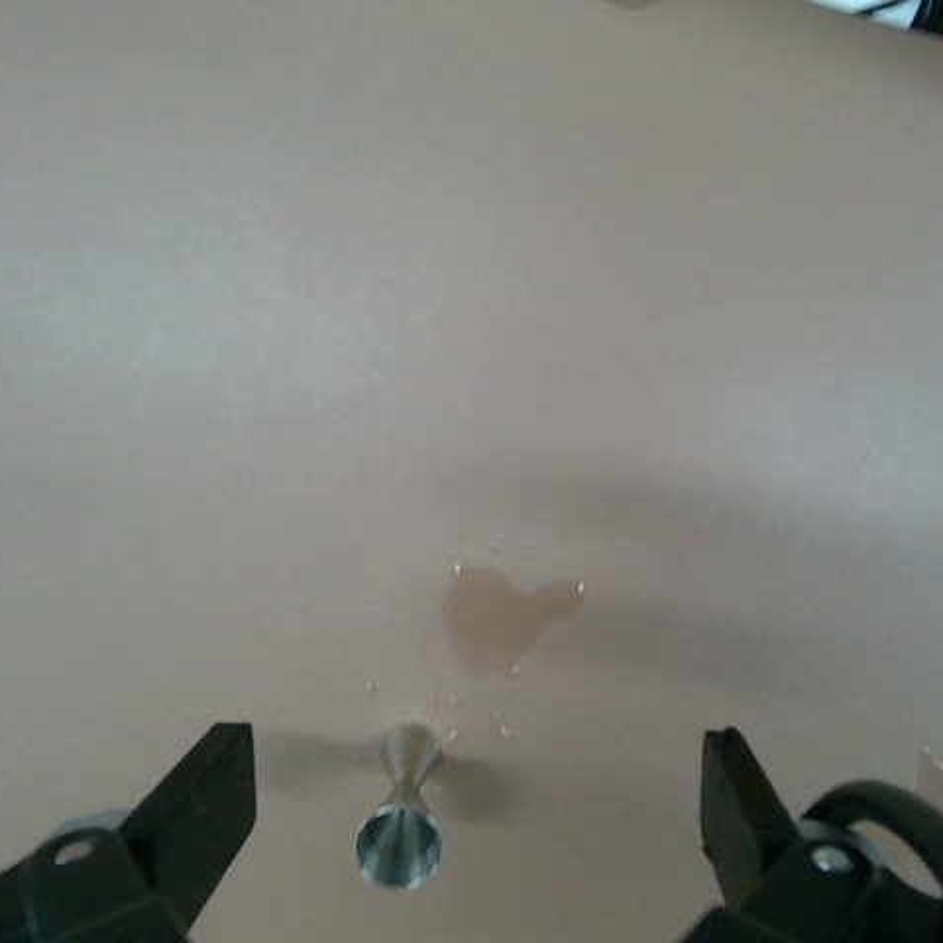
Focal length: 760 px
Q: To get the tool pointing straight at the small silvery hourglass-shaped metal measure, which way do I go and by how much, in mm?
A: left by 61 and down by 162
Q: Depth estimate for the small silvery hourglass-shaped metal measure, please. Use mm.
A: 426
